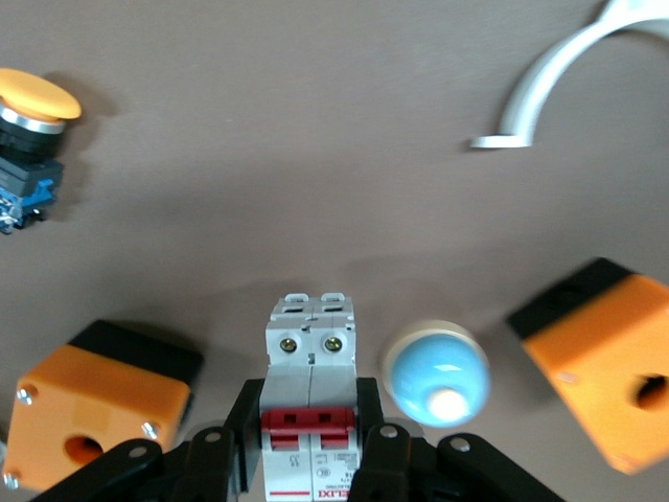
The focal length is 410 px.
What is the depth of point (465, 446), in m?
0.105
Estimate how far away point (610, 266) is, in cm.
23.4
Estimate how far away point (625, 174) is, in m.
0.229
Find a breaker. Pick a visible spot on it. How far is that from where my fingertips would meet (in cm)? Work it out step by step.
Where the fingertips would meet: pixel (310, 400), depth ≈ 16.4 cm
Breaker: pixel (312, 439), depth ≈ 14.2 cm
Ahead = object depth − fingertip depth = 14.2 − 16.4 = -2.2 cm
Right of the fingertips ≈ 0.2 cm
Down from the fingertips ≈ 0.6 cm
Total distance = √(ahead² + right² + down²) = √((-2.2)² + 0.2² + 0.6²) = 2.3 cm
